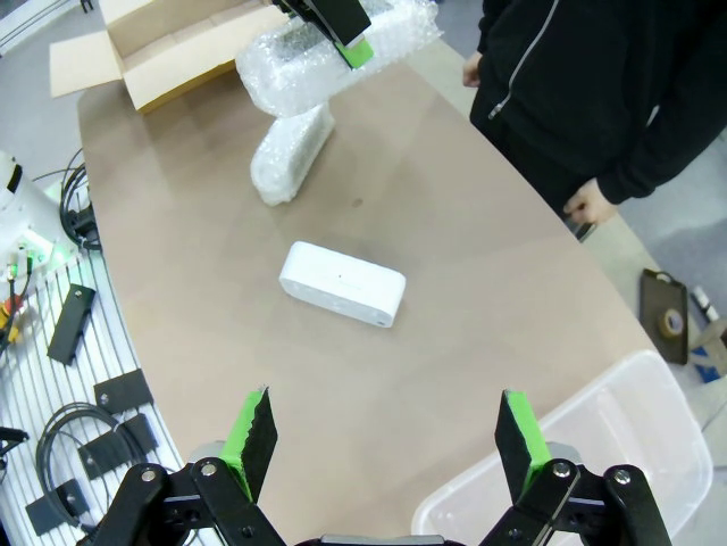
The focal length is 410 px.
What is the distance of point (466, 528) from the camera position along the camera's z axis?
0.396m

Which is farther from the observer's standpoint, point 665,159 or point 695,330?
point 695,330

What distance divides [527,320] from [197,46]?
0.649 m

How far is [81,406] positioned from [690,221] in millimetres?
2537

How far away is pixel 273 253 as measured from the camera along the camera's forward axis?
52.6 cm

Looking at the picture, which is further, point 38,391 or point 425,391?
point 38,391

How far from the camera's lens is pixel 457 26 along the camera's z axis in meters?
2.108

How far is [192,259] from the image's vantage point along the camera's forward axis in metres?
0.522

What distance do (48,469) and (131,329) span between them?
1.139ft

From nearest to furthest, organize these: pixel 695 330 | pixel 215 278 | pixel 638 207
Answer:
pixel 215 278, pixel 695 330, pixel 638 207

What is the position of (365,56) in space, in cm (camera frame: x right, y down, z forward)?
(0.1, -17.9, 29.4)

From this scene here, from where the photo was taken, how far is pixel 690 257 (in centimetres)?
160.4

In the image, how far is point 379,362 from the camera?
47.2 centimetres

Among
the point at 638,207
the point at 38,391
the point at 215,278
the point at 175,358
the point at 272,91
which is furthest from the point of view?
the point at 638,207

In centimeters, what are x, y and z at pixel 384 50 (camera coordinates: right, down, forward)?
(1.7, -19.3, 30.7)

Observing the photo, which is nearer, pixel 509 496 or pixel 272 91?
pixel 272 91

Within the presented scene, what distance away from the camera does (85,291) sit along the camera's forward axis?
63.7cm

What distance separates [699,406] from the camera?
128.8 centimetres

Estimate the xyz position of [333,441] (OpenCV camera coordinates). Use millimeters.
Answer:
(-34, 177, 435)

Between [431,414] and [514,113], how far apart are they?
1.663ft

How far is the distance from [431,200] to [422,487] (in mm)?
371

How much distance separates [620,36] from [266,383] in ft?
2.119

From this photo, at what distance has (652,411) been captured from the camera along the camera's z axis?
39.7cm
